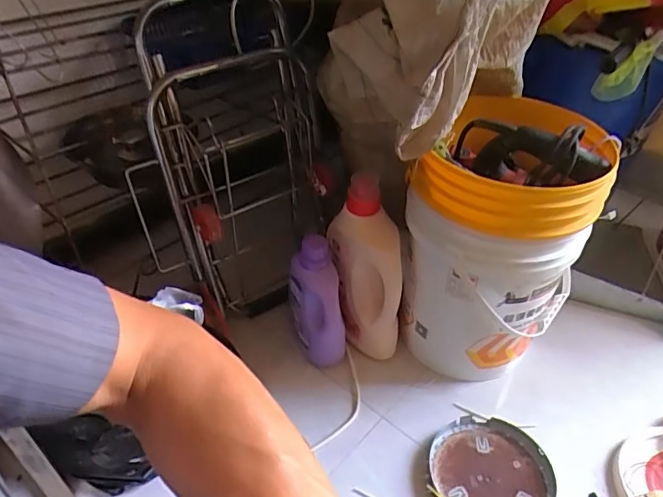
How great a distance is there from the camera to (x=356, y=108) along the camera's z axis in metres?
0.863

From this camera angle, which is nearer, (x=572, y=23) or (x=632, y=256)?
(x=572, y=23)

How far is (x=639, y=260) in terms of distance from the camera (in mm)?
1388

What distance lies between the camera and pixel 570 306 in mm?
1108

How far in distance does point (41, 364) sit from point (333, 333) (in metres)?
0.752

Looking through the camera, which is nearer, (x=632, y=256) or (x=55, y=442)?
(x=55, y=442)

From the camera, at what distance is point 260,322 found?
3.620 ft

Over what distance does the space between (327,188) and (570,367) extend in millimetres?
616

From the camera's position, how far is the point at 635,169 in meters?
1.268

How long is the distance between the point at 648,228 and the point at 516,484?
84.5cm

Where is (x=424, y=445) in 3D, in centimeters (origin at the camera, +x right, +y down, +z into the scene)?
(16.2, 34.5, 89.3)

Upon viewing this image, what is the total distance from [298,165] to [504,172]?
386 mm

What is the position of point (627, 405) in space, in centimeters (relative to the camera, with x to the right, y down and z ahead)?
(58.5, 31.1, 100.8)

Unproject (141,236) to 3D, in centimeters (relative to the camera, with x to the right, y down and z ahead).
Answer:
(-35.9, -2.3, 96.2)

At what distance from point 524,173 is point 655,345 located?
0.546 meters

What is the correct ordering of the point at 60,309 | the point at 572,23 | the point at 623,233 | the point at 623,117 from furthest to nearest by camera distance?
the point at 623,233 > the point at 623,117 > the point at 572,23 > the point at 60,309

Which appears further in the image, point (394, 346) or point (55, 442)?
point (394, 346)

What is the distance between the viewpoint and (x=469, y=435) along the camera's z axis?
907 mm

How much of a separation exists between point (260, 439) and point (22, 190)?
0.736m

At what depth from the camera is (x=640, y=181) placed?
1.280m

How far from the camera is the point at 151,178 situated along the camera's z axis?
860 millimetres

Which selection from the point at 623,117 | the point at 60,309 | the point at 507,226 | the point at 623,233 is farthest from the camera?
the point at 623,233

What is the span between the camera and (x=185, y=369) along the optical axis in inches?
11.16
